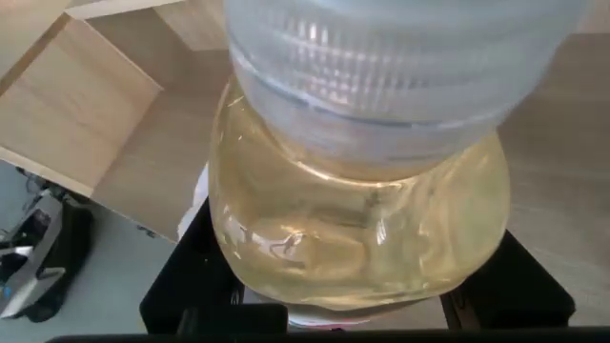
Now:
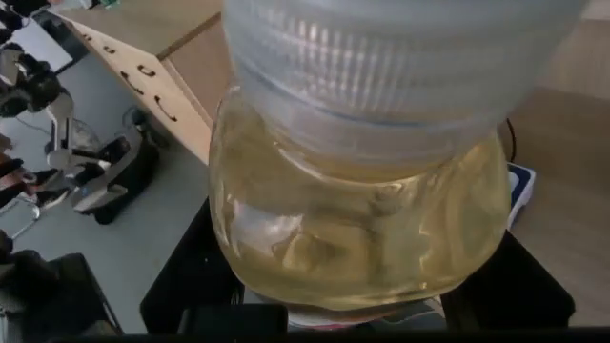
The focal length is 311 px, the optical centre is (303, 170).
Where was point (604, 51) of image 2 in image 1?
out of view
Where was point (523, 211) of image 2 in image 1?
hidden
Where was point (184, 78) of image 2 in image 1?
out of view
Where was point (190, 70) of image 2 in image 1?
out of view
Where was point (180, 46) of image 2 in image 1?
out of view
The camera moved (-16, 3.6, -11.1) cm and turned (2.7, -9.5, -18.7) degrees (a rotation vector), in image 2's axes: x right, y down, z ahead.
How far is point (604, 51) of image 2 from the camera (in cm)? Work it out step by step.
Same point in image 1: out of view, so can't triangulate
Depth ≈ 48.0 cm
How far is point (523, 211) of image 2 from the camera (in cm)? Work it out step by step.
Same point in image 1: hidden, so can't triangulate
Depth ≈ 49.3 cm
